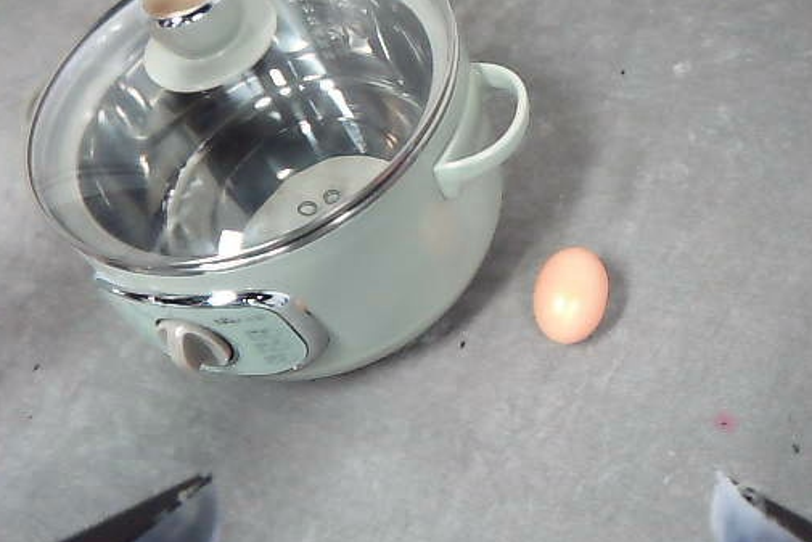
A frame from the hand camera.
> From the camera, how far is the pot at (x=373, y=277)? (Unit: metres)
The depth of the pot is 0.364 meters.
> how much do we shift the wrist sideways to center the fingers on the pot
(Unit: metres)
To be in line with the pot, the fingertips should slide 0.054 meters left.
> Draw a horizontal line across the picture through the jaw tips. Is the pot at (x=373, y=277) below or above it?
The pot at (x=373, y=277) appears above the jaw tips in the picture.
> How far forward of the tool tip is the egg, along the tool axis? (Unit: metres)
Measured along the approach axis, the fingertips are short of the egg by 0.274 meters.
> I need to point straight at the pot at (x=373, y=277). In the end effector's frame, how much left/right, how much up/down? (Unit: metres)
The alignment correction needed for the pot at (x=373, y=277) in the gripper frame is 0.054 meters left and 0.023 meters down.
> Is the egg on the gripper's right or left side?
In this image, the egg sits on the gripper's right.
